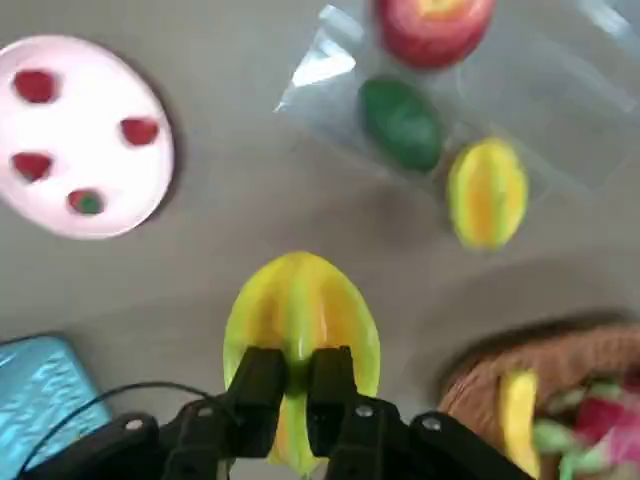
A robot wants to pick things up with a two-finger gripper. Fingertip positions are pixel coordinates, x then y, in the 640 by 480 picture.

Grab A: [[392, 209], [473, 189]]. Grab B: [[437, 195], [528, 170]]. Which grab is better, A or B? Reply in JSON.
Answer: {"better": "B", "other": "finger_hits_object"}

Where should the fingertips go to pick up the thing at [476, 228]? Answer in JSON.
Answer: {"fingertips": [[437, 207], [530, 180]]}

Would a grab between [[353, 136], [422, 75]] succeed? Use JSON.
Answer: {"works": true}

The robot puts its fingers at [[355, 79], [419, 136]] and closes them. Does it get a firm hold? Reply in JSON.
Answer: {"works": false, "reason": "finger_hits_object"}

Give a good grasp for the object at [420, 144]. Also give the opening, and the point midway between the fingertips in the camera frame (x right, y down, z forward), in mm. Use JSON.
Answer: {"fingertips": [[369, 153], [433, 92]], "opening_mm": 78, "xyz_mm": [71, -111, 353]}

